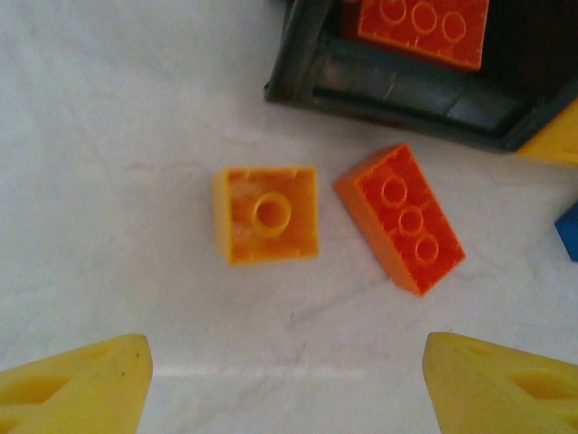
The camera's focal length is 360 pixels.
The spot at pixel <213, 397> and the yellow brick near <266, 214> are 9 cm apart.
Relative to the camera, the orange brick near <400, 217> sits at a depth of 16 cm.
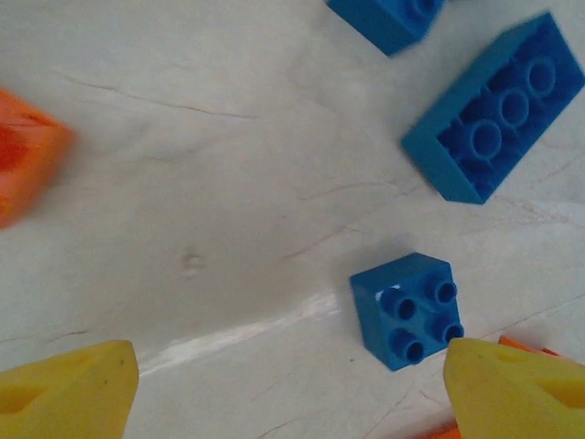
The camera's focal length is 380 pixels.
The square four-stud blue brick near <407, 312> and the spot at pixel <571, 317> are 11 cm apart.
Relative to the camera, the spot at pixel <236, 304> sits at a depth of 13 cm.
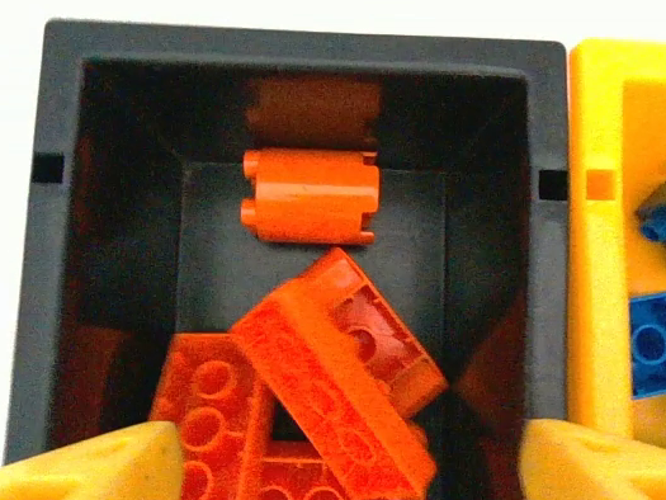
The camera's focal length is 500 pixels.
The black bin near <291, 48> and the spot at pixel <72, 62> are 5 cm apart.
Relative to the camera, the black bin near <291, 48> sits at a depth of 11 cm.
